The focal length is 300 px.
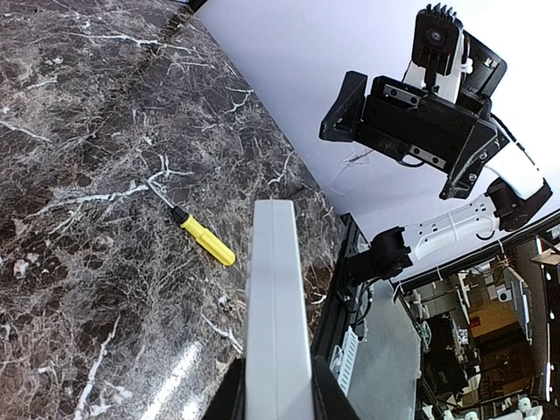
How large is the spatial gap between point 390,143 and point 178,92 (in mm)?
345

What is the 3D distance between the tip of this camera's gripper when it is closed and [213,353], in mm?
236

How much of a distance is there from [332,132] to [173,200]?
0.213m

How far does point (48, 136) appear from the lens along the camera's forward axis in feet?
0.786

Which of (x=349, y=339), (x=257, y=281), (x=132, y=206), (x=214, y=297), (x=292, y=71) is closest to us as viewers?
(x=257, y=281)

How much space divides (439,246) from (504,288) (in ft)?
1.733

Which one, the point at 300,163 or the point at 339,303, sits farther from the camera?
the point at 300,163

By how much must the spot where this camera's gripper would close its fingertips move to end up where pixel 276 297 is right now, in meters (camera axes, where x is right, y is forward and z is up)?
(-0.001, 0.009, 0.024)

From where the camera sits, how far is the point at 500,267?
0.745 meters

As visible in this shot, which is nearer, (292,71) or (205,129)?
(205,129)

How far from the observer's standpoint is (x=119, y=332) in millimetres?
228

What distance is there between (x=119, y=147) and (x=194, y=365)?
254 millimetres

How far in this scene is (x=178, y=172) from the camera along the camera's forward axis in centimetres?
37.4

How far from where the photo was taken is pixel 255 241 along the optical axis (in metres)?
0.125

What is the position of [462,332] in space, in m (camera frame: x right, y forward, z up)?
(2.428, 3.101, -1.546)

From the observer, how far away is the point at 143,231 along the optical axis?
0.297m

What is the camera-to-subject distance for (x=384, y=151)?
263 millimetres

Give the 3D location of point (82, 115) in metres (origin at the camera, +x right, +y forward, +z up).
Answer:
(-0.216, 0.282, 0.108)

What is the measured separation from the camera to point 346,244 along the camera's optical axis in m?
0.692

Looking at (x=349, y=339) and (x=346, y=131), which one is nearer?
(x=346, y=131)

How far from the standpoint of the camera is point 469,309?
347.7 cm

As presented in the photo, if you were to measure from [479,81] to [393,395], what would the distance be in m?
0.661

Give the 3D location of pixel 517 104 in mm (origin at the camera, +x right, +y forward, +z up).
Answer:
(587, 521, 255)

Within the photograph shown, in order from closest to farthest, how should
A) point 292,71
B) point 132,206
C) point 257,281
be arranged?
point 257,281, point 132,206, point 292,71

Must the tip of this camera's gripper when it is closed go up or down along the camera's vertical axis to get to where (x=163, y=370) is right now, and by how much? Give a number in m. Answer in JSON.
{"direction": "down", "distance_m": 0.096}

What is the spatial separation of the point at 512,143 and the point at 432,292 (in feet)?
12.481

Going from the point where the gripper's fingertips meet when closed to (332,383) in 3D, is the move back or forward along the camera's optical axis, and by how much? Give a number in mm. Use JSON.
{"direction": "back", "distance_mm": 20}
